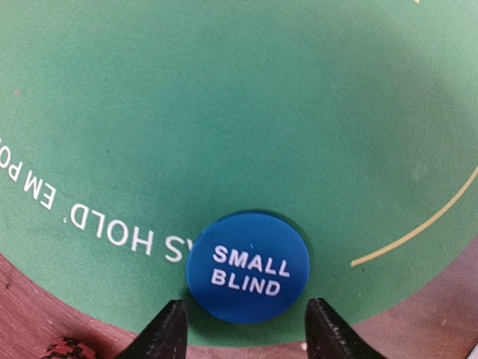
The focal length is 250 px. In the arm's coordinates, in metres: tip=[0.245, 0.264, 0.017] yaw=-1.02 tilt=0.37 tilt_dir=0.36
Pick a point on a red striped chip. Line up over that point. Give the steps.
Red striped chip: at (68, 349)
Spot straight below the gripper: (246, 311)
Gap right in the picture ~ -0.091 m
Gap up in the picture ~ -0.031 m
Picture right, in the arm's axes = (cos(yaw), sin(yaw)) = (cos(-1.02), sin(-1.02)) = (0.523, -0.852)
Picture up, in the arm's axes = (-sin(yaw), cos(yaw)) = (0.852, 0.523)
Move = gap right * picture right + gap up * picture up = -0.091 * (0.523, -0.852) + (-0.031) * (0.852, 0.523) = (-0.074, 0.061) m
New position = tip + move = (0.245, 0.264) + (-0.074, 0.061) = (0.171, 0.325) m
Distance to move = sqrt((-0.074)**2 + 0.061**2) = 0.096 m
Lined up before moving (within 0.02 m)? 0.096 >= 0.02, so no
